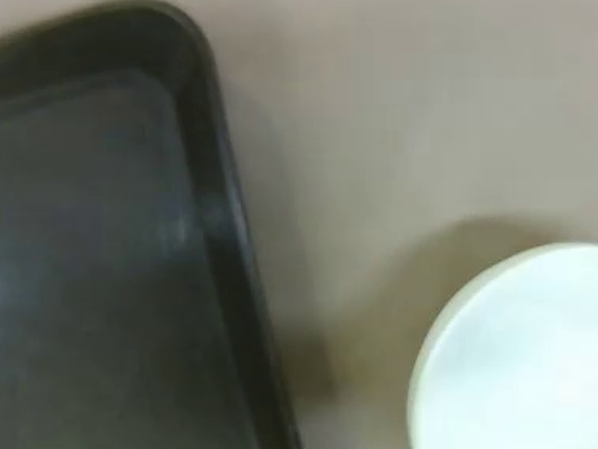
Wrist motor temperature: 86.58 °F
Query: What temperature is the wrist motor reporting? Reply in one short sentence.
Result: The wrist motor is reporting 86.58 °F.
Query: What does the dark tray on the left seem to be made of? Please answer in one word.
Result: Metal
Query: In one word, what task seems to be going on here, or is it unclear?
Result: Unclear
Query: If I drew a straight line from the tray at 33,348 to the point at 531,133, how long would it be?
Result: 8.4 inches.
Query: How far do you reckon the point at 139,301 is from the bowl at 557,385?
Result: 6.1 inches.
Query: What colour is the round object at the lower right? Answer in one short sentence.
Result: The round object is white.
